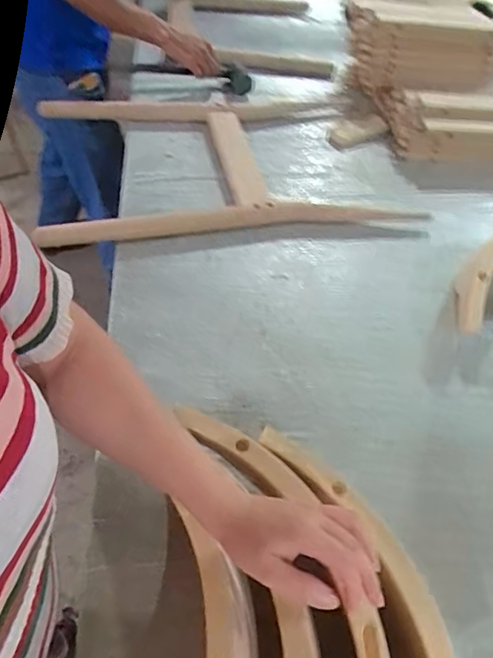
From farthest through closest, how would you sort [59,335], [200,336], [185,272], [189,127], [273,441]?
1. [189,127]
2. [185,272]
3. [200,336]
4. [273,441]
5. [59,335]

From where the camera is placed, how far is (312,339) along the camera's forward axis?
0.735m

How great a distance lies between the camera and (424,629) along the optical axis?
0.435 m

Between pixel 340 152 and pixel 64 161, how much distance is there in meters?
0.746

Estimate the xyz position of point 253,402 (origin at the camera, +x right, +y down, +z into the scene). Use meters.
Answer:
(0.009, 0.098, 0.665)

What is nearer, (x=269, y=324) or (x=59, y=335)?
(x=59, y=335)

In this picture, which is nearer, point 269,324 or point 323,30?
point 269,324

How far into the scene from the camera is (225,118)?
40.01 inches

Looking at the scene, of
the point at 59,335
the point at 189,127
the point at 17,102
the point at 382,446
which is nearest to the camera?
the point at 59,335

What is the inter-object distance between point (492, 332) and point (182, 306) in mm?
483

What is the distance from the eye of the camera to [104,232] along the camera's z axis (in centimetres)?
81.3

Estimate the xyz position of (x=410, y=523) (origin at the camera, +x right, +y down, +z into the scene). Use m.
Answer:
(0.191, 0.227, 0.586)

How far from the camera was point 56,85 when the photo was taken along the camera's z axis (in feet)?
3.691

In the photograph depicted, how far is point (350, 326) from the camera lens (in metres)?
0.766

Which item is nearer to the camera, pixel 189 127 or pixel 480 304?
pixel 480 304

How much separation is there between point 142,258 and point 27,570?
541 millimetres

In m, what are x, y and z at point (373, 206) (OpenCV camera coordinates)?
(0.240, -0.233, 0.955)

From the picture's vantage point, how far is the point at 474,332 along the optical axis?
0.790m

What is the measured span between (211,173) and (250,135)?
6.15 inches

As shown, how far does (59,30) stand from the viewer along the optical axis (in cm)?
101.6

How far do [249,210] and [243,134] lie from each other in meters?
0.250

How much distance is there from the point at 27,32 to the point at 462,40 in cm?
90.2

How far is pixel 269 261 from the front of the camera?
32.39 inches
